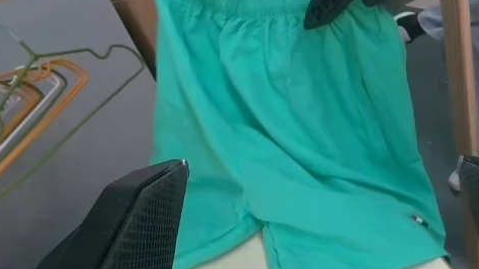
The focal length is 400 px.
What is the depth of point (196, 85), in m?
0.39
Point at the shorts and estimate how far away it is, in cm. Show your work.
Pixel: (290, 122)
Edges: (155, 148), (410, 101)
Size in pixels = √((410 - 155)² + (148 - 101)²) = 259 px
True size ≈ 27.5 cm
Distance = focal length × true size / size in pixels = 400 × 27.5 / 259 = 42.5 cm
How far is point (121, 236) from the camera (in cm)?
6.7
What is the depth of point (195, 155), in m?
0.42
